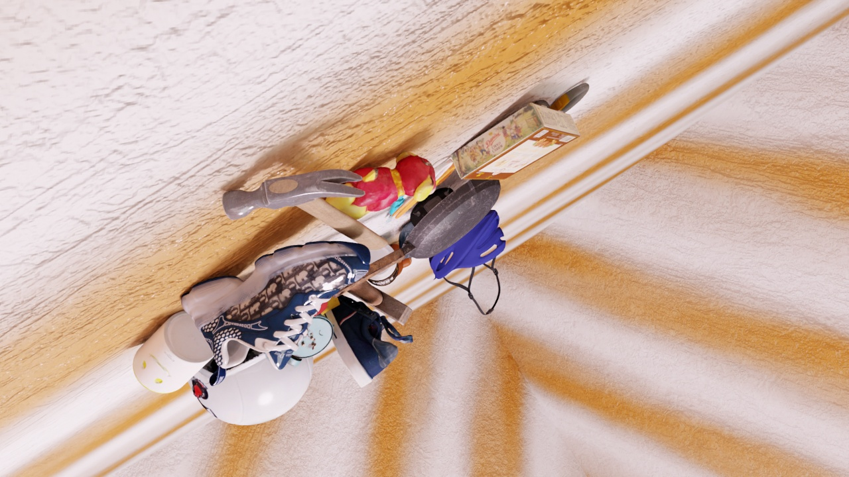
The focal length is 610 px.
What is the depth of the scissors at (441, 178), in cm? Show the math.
Edge pixels: (450, 159), (396, 219)
Physical size parallel to the image plane ~ 11.8 cm
Size in the image = sqrt((450 - 396)**2 + (219 - 159)**2) = 81 px
Depth = focal length * physical size / size in the image = 610 * 11.8 / 81 = 88.9 cm
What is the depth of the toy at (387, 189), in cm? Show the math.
Edge pixels: (328, 203), (433, 167)
Physical size parallel to the image plane ~ 13.3 cm
Size in the image = sqrt((433 - 328)**2 + (203 - 167)**2) = 111 px
Depth = focal length * physical size / size in the image = 610 * 13.3 / 111 = 73.1 cm
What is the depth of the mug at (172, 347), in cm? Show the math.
Edge pixels: (142, 385), (198, 329)
Physical size parallel to the image plane ~ 11.2 cm
Size in the image = sqrt((198 - 142)**2 + (385 - 329)**2) = 79 px
Depth = focal length * physical size / size in the image = 610 * 11.2 / 79 = 86.5 cm
